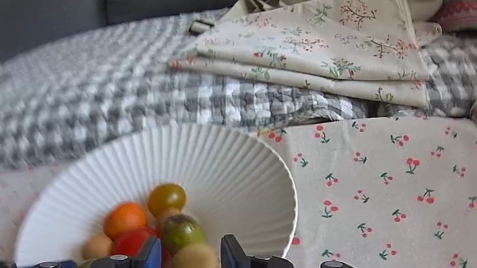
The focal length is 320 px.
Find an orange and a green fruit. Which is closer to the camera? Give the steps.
Orange: pixel (129, 217), depth ≈ 23.7 cm
Green fruit: pixel (181, 230), depth ≈ 20.7 cm
Compare the depths: 20.7 < 23.7
Answer: green fruit
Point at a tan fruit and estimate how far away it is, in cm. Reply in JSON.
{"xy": [194, 266], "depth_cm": 19.5}
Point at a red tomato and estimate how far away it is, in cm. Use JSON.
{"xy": [126, 244], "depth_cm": 21.4}
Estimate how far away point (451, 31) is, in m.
0.328
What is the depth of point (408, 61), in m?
0.284
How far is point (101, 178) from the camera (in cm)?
29.3
